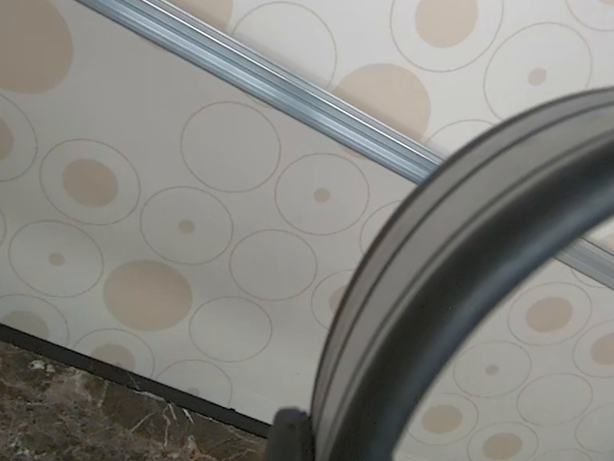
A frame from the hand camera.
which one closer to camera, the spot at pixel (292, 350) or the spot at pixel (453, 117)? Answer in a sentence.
Looking at the spot at pixel (292, 350) and the spot at pixel (453, 117), what sits nearer the lens is the spot at pixel (453, 117).
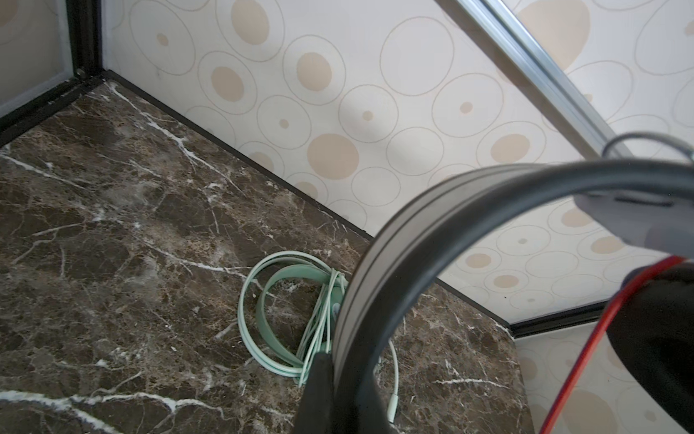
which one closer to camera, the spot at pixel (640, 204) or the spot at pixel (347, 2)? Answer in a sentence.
Looking at the spot at pixel (640, 204) and the spot at pixel (347, 2), what sits nearer the lens is the spot at pixel (640, 204).
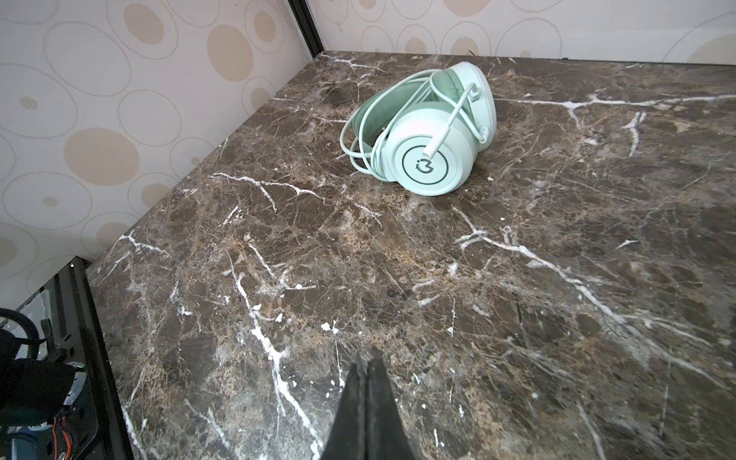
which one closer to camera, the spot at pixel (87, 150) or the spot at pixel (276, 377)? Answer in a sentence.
Looking at the spot at pixel (87, 150) and the spot at pixel (276, 377), what sits nearer the lens is the spot at pixel (276, 377).
